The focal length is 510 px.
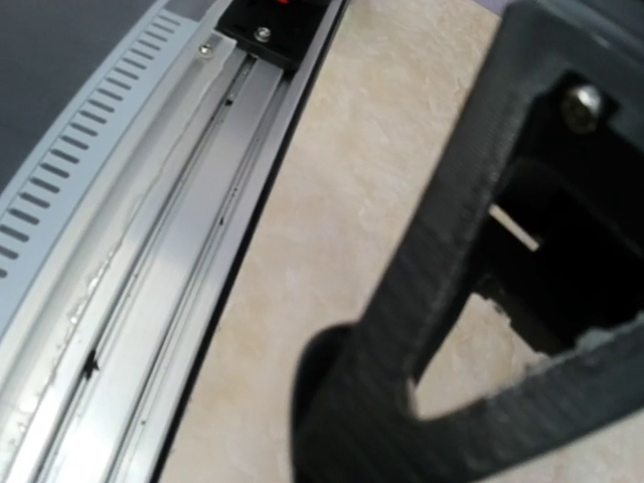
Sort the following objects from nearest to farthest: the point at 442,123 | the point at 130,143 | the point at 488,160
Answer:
the point at 488,160, the point at 130,143, the point at 442,123

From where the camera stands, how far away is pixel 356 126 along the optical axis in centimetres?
37.0

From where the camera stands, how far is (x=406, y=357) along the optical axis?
65 millimetres

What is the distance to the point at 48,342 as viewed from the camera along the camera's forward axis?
22.2 centimetres

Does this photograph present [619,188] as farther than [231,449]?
No

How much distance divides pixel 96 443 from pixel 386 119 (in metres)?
0.297

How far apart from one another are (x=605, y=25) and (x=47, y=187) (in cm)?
26.7

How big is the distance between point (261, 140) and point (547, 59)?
273 mm

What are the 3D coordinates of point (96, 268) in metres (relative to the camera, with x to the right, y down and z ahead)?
(-0.112, 0.013, 0.247)

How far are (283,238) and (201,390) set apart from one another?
3.99 inches

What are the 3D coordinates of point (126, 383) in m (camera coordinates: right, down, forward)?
(-0.090, 0.067, 0.229)

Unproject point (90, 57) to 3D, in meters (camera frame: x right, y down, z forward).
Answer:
(-0.147, -0.119, 0.306)

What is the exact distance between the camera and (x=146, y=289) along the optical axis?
0.254 metres

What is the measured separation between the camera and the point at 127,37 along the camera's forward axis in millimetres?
325

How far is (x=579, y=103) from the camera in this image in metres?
0.068

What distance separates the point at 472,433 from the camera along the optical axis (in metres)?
0.060

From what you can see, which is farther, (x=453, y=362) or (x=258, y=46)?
(x=258, y=46)

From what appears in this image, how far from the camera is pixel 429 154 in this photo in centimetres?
38.6

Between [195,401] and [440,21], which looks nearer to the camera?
[195,401]

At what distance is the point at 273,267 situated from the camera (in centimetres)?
28.9

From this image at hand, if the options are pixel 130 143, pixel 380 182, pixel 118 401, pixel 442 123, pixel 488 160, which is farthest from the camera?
pixel 442 123

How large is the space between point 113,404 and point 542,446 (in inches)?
8.31

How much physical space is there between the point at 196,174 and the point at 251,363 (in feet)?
0.378
